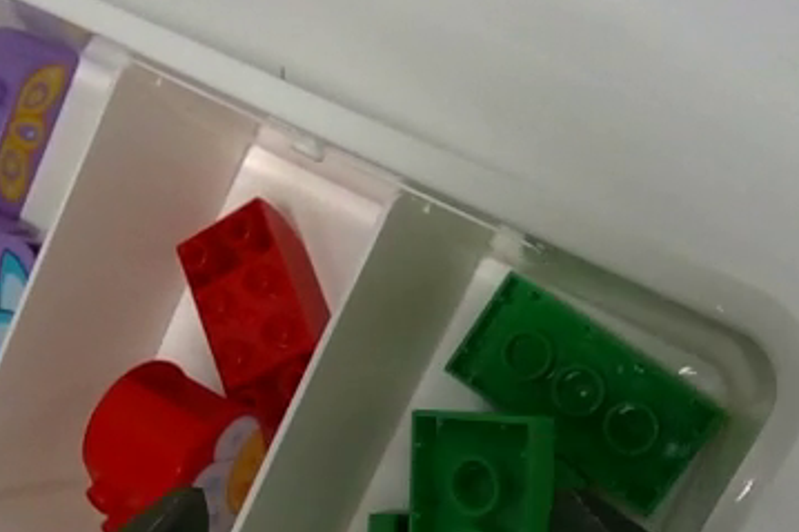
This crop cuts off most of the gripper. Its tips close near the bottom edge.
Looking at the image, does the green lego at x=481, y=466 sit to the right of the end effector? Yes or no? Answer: Yes
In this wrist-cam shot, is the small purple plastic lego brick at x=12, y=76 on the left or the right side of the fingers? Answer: left
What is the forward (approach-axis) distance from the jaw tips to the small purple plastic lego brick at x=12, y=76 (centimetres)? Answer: 19
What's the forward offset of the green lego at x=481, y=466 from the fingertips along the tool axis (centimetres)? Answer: 3
